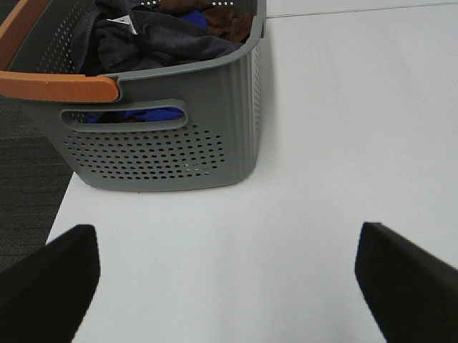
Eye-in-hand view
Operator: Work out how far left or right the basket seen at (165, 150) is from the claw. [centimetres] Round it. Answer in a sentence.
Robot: To be in line with the basket seen at (165, 150), the fingertips should slide 6 centimetres to the left.
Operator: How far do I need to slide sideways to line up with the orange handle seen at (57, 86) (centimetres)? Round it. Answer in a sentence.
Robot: The off-center distance of the orange handle seen at (57, 86) from the gripper centerline is 14 centimetres to the left.
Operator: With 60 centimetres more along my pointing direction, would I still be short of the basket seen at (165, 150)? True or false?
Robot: false
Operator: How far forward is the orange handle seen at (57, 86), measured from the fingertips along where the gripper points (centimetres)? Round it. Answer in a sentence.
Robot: Along where the gripper points, the separation between its tips and the orange handle seen at (57, 86) is 20 centimetres.
